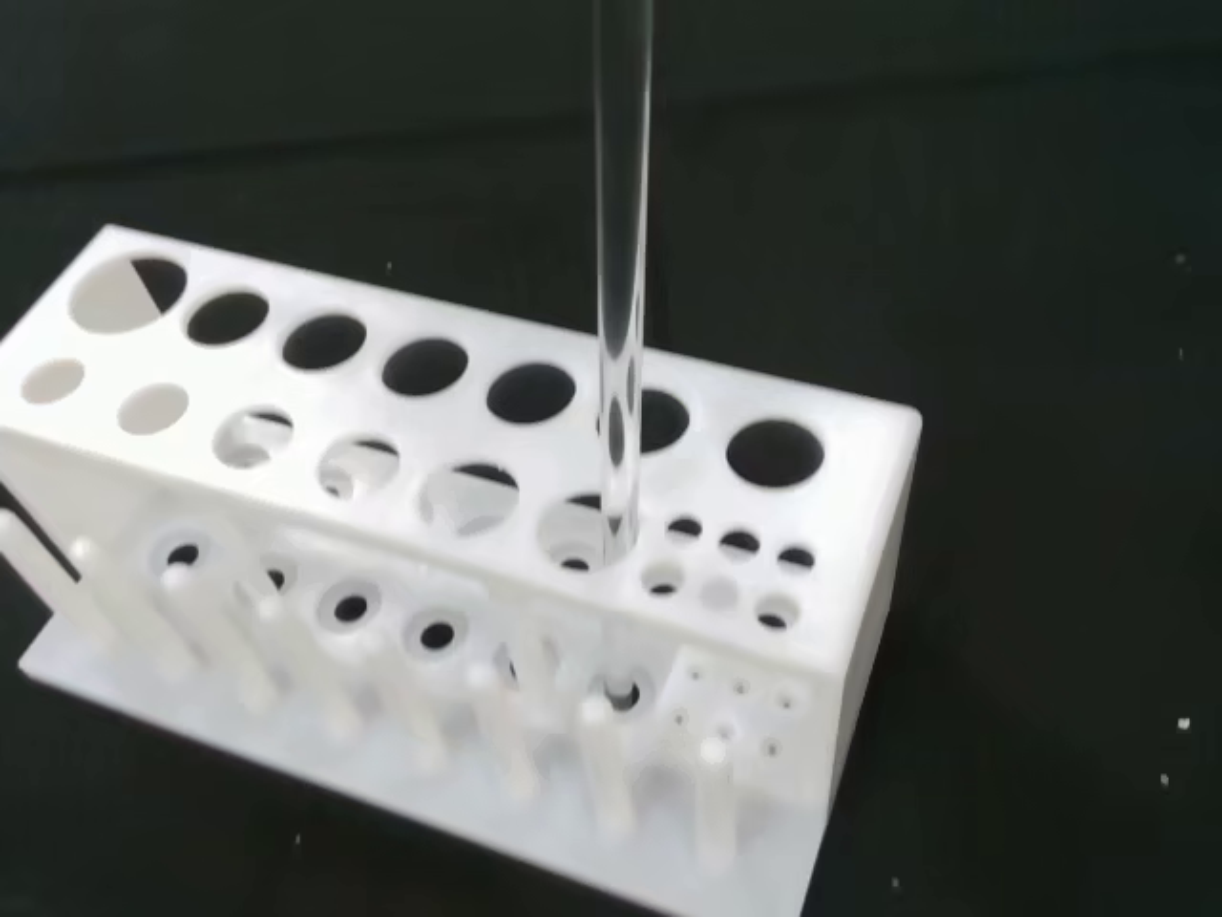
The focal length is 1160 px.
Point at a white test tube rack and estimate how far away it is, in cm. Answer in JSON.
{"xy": [848, 575], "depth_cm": 23.7}
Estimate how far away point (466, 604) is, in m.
0.34
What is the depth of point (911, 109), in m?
0.46
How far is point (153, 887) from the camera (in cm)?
30.2
